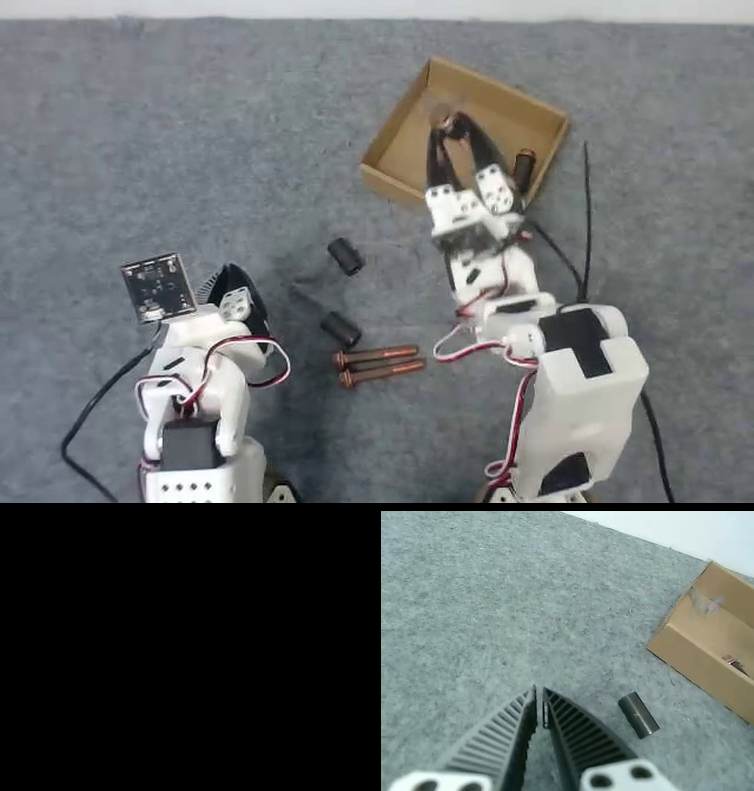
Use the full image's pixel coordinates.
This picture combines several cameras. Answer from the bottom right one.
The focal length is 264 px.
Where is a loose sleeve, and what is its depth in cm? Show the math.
Position in the image: (637, 714)
Edge pixels: (629, 721), (647, 709)
Size in the image = √((647 − 629)² + (721 − 709)²) = 22 px
Physical size ≈ 1.6 cm
Distance = focal length × physical size ÷ size in the image = 264 × 1.6 ÷ 22 = 19.2 cm
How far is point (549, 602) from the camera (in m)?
0.237
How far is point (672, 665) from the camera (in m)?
0.244
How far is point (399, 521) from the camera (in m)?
0.229
